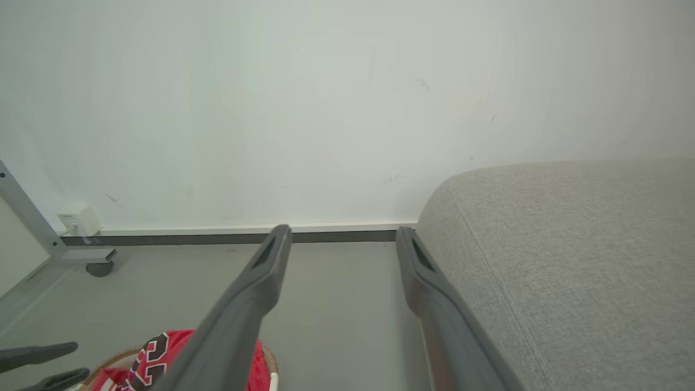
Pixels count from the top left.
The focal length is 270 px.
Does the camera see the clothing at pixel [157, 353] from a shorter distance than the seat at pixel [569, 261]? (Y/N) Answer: N
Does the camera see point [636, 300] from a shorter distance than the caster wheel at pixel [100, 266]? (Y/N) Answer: Y
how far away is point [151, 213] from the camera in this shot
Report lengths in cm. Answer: 81.1
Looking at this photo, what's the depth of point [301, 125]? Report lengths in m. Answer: 0.627
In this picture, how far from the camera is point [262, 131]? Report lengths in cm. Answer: 64.1
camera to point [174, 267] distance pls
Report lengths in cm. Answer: 78.7
